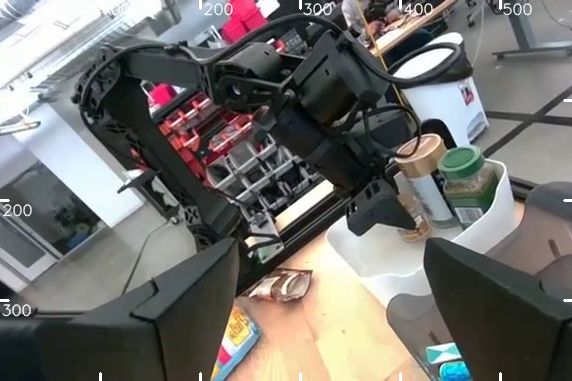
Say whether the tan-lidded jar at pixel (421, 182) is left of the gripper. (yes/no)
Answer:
No
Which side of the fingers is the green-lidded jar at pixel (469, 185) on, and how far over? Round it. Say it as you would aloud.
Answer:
Right: seven inches
